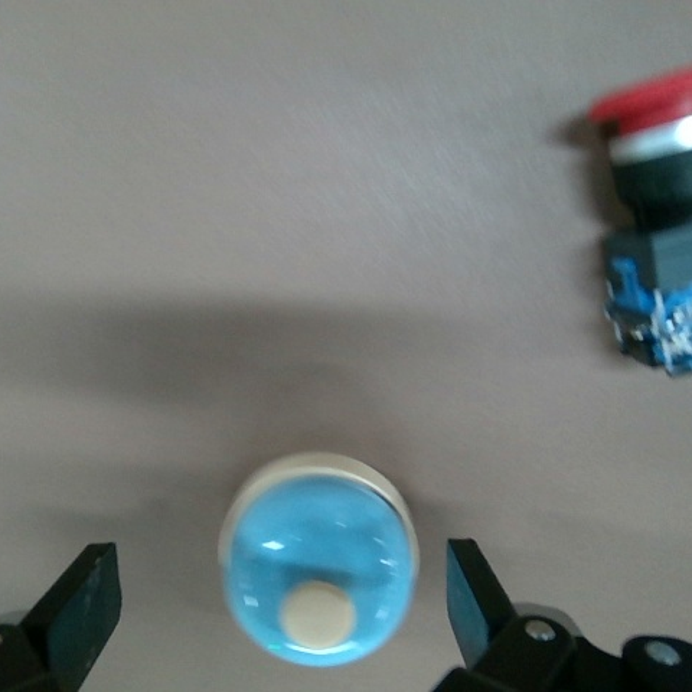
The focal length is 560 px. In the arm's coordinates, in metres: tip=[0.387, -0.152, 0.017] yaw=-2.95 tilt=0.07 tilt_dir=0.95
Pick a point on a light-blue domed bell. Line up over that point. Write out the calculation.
Light-blue domed bell: at (316, 577)
Going straight down, the gripper lands at: (281, 551)
Offset right in the picture ~ 0.010 m
Offset up in the picture ~ -0.004 m
Picture right, in the arm's axes = (cos(yaw), sin(yaw)) = (cos(-2.95), sin(-2.95)) = (-0.982, -0.190)
Picture up, in the arm's axes = (-sin(yaw), cos(yaw)) = (0.190, -0.982)
Move = offset right * picture right + offset up * picture up = 0.010 * (-0.982, -0.190) + (-0.004) * (0.190, -0.982) = (-0.011, 0.002) m
Goal = tip + move = (0.387, -0.152) + (-0.011, 0.002) = (0.376, -0.150) m
Distance to move = sqrt((-0.011)**2 + 0.002**2) = 0.011 m
Already lined up (within 0.02 m)? 0.011 < 0.02, so yes
